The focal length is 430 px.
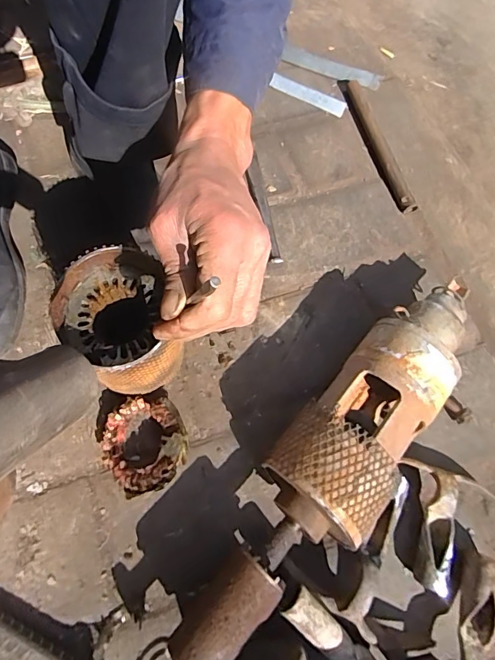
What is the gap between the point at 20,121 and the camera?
56.8 cm

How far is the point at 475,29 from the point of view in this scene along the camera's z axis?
1059 mm

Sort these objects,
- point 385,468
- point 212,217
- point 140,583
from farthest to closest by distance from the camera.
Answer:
1. point 140,583
2. point 385,468
3. point 212,217

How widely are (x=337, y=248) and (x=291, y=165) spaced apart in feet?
0.479

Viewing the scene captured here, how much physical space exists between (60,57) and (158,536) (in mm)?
458

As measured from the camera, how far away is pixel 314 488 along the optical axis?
0.404 meters

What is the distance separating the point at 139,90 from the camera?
0.955 feet

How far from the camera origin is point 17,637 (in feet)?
1.379

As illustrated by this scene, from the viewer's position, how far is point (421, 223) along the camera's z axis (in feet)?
2.041

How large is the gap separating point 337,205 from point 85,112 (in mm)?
385

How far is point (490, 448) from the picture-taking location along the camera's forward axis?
0.546 m

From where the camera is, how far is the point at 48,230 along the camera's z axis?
53.8cm

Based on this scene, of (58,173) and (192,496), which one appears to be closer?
(192,496)

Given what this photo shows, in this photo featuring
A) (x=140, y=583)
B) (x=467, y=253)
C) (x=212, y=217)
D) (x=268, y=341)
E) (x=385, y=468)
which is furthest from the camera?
(x=467, y=253)

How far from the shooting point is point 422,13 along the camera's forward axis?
1.050m

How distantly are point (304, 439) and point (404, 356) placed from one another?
127 mm

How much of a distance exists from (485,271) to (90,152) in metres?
0.522

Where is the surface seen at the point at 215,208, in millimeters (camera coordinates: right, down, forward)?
(-20, -74, 248)

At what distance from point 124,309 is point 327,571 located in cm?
32.3

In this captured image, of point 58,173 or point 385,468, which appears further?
point 58,173

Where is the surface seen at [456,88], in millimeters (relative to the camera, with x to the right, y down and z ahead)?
(481, -565, 967)

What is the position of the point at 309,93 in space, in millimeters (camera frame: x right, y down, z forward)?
(102, -393, 665)

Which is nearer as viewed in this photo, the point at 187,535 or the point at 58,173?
the point at 187,535
